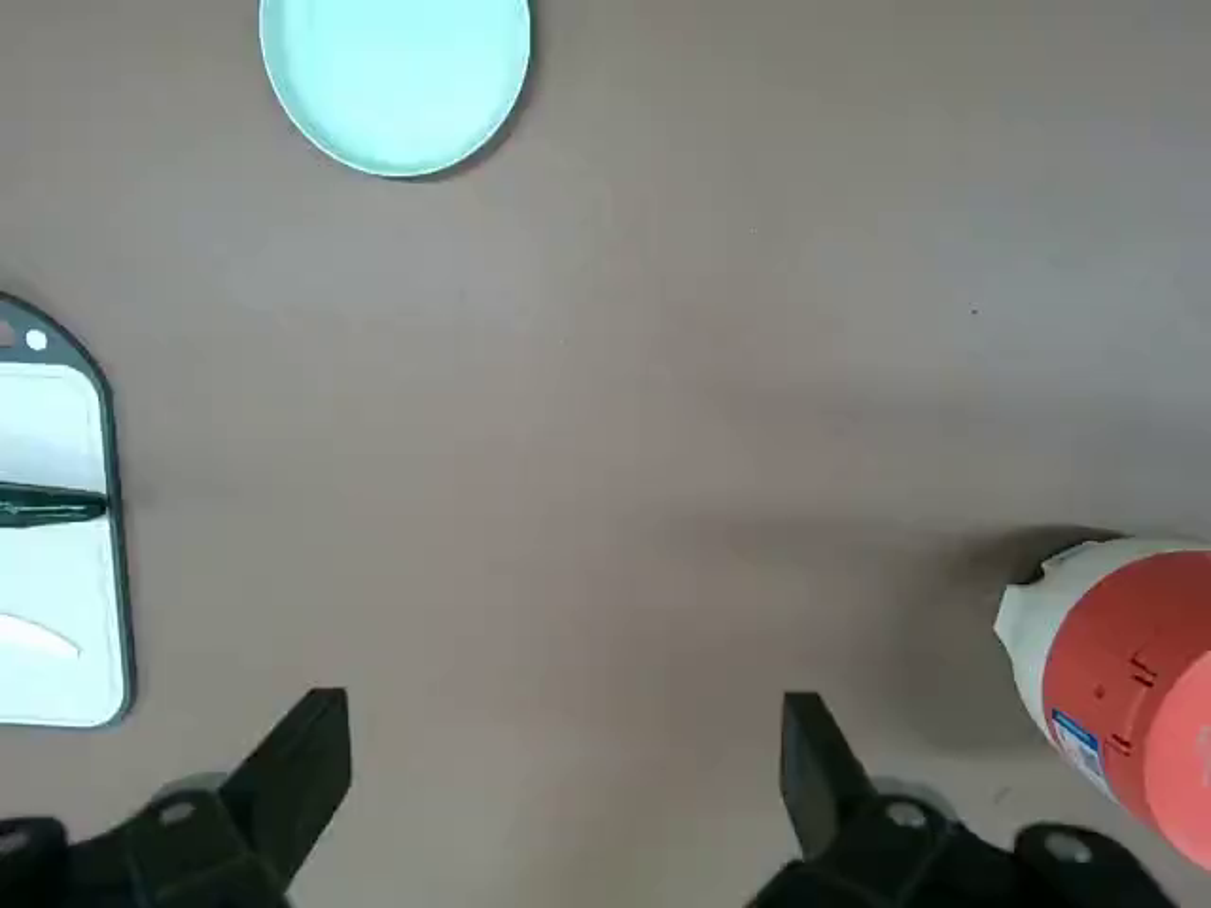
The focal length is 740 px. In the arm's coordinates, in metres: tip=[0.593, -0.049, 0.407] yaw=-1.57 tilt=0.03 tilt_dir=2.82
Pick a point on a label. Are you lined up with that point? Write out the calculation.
Label: pixel (1079, 746)
Where the gripper would land: (612, 447)
Gap right in the picture ≈ 0.295 m
Gap up in the picture ≈ -0.173 m
Picture right, in the arm's axes = (cos(yaw), sin(yaw)) = (cos(-1.57), sin(-1.57)) = (0.001, -1.000)
Picture up, in the arm's axes = (-sin(yaw), cos(yaw)) = (1.000, 0.001)
Move = gap right * picture right + gap up * picture up = 0.295 * (0.001, -1.000) + (-0.173) * (1.000, 0.001) = (-0.173, -0.295) m
Target = tip + move = (0.593, -0.049) + (-0.173, -0.295) = (0.420, -0.344) m
Distance to move = sqrt((-0.173)^2 + (-0.295)^2) = 0.342 m
Lined up (within 0.02 m)? 0.342 >= 0.02, so no
